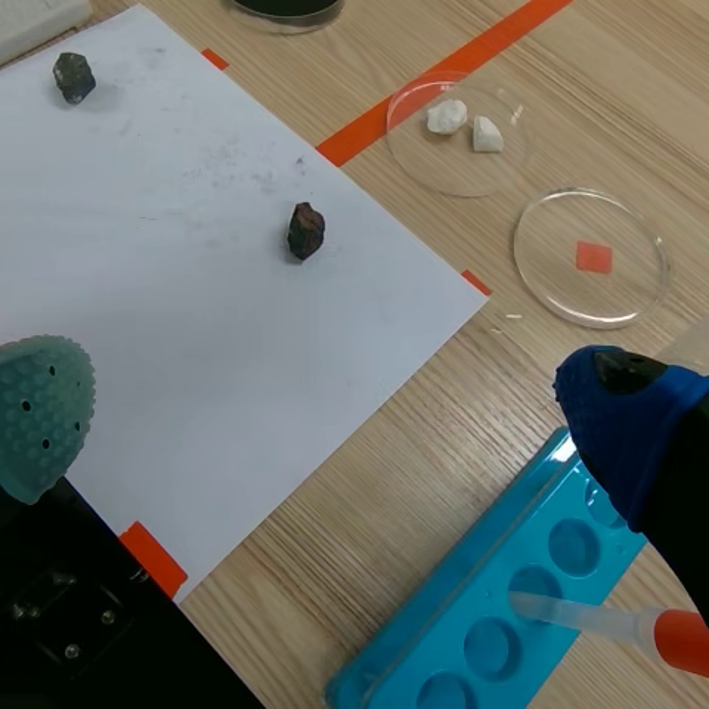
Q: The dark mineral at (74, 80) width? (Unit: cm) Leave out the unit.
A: 2.0
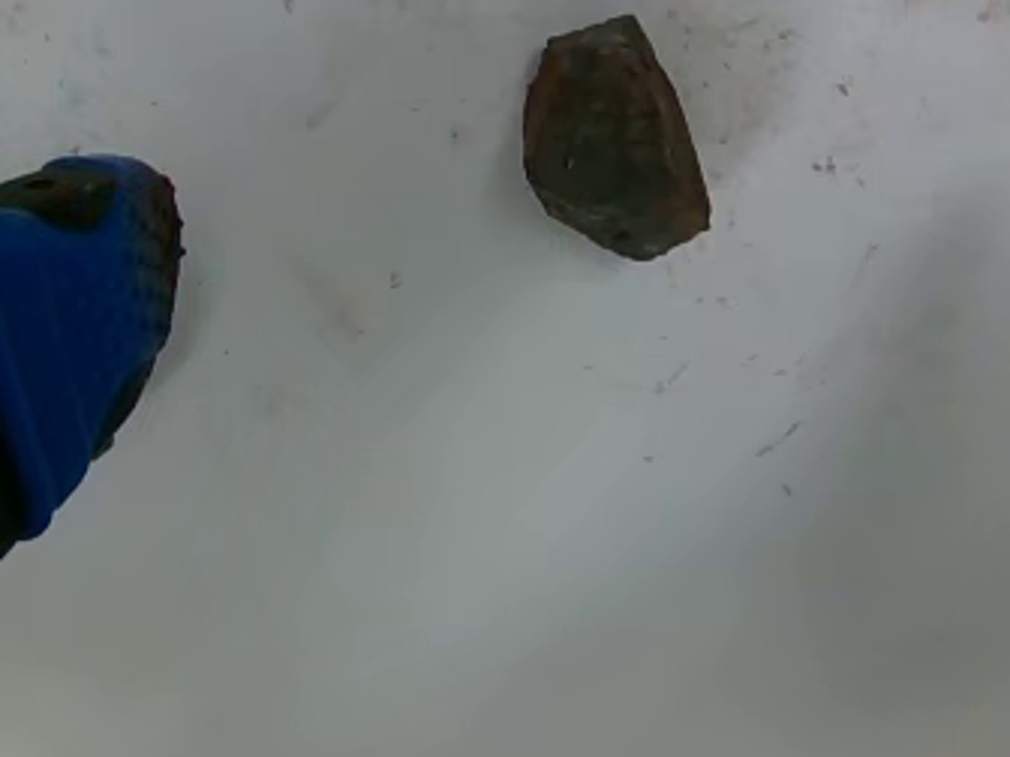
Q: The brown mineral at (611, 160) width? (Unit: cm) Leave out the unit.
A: 1.9
